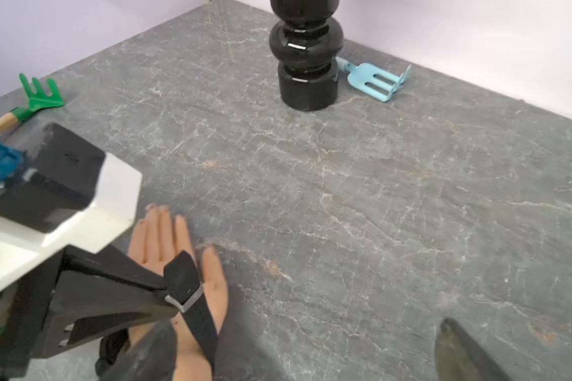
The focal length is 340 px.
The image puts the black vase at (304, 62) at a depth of 45.0 centimetres.
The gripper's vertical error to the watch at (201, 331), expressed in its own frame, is 13.1 centimetres down.
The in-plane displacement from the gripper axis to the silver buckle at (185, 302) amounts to 7.4 centimetres to the left and 8.8 centimetres down.
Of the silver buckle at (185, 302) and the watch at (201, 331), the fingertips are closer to the silver buckle.
